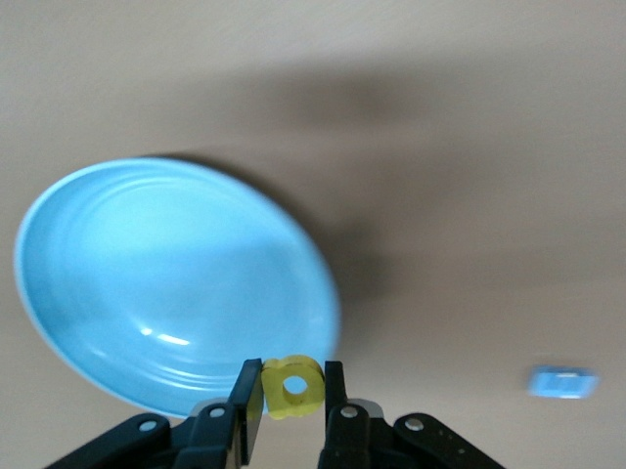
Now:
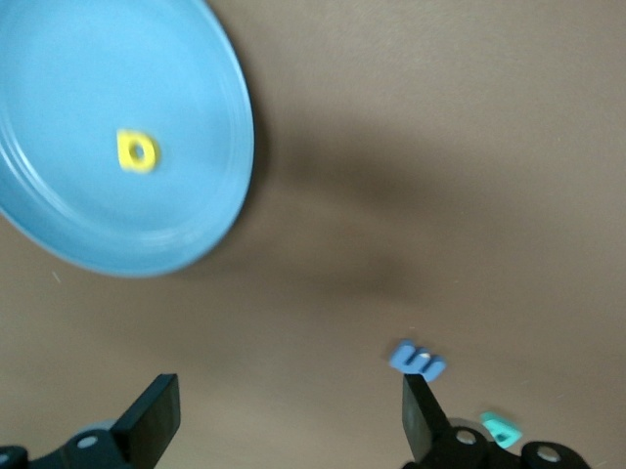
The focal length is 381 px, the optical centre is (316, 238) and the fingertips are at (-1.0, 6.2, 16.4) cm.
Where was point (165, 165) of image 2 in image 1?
[264, 301]
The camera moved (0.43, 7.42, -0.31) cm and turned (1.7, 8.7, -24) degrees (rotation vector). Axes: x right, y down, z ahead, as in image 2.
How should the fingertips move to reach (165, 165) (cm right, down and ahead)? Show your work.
Match in image 1: (264, 301)
Lens distortion: small
Corrected for the turn = (264, 301) rotated by (-1.7, -8.7, 24) degrees = (180, 275)
Disparity in y = 275 − 165 = 110 px
Pixels from centre = 275 − 238 = 37 px
Depth = (focal length × move down − pixels from centre × move ahead) ÷ disparity = (381 × 7.42 − 37 × (-0.31)) ÷ 110 = (2827.02 − (-11.47)) ÷ 110 = 2838.49 ÷ 110 = 25.8 cm
Right of the camera = (x − centre x) × depth ÷ focal length = (165 − 316) × 25.8 ÷ 381 = -10.2 cm
Down from the camera = (y − centre y) × depth ÷ focal length = (165 − 238) × 25.8 ÷ 381 = -4.9 cm
Offset = (right, down, depth) − fingertips = (-10.2, -4.9, 25.8) − (-1.0, 6.2, 16.4) = (-9.2, -11.1, 9.4) cm
Between the fingers? no
